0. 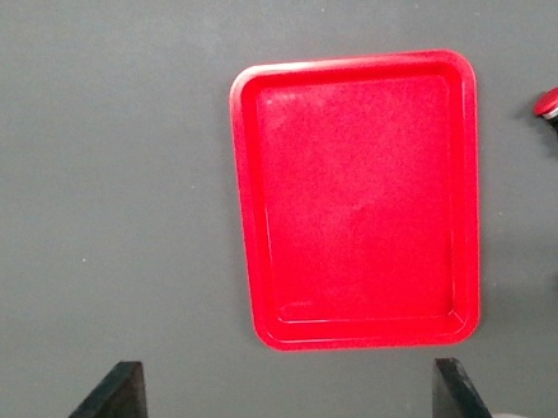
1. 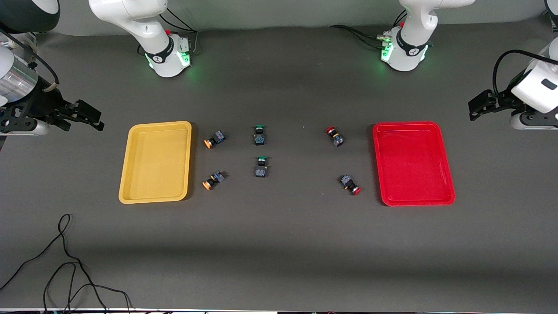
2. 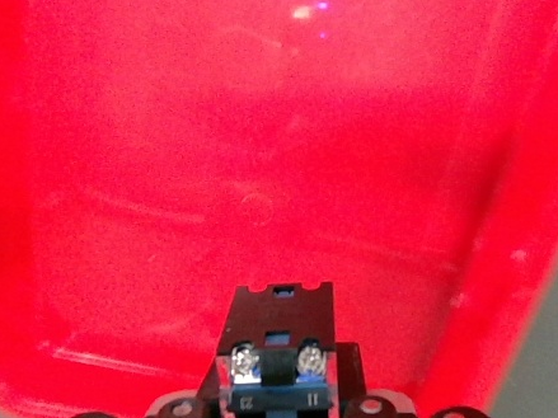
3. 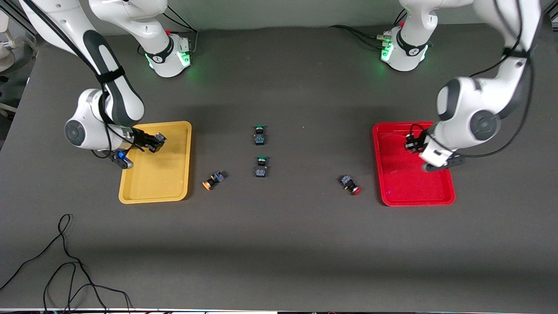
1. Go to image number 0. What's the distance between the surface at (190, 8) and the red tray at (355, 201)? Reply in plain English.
The estimated distance from the red tray at (355, 201) to the surface at (190, 8) is 28.6cm.
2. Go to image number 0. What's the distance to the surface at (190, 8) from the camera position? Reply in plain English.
From where the picture was taken, the surface at (190, 8) is about 55.8cm away.
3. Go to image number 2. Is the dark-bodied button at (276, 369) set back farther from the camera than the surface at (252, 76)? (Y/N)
N.
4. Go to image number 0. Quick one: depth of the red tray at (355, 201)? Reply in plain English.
The red tray at (355, 201) lies at roughly 57.3cm from the camera.
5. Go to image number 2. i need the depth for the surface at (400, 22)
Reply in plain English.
Relative to the camera, the surface at (400, 22) sits at a depth of 19.8cm.
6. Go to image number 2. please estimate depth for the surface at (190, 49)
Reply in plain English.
The surface at (190, 49) is at a depth of 21.2cm.
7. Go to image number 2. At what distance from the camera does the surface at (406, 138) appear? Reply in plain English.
Measured from the camera, the surface at (406, 138) is 21.8cm away.
